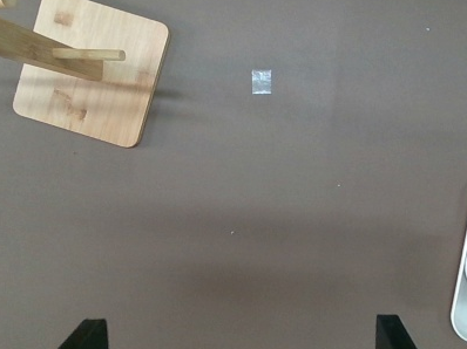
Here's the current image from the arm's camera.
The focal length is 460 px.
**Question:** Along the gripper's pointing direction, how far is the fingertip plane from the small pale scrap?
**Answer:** 41.5 cm

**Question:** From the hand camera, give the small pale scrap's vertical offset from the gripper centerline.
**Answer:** 12.7 cm up

